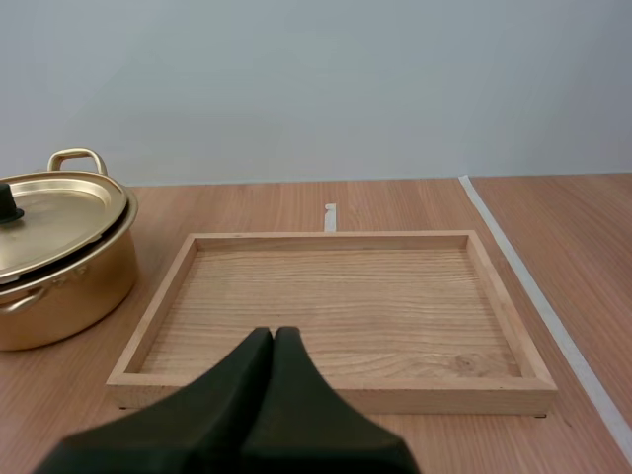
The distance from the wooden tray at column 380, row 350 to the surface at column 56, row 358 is 9.1 in.
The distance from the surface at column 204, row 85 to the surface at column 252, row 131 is 2.8 in.
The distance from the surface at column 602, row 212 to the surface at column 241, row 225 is 14.8 in.
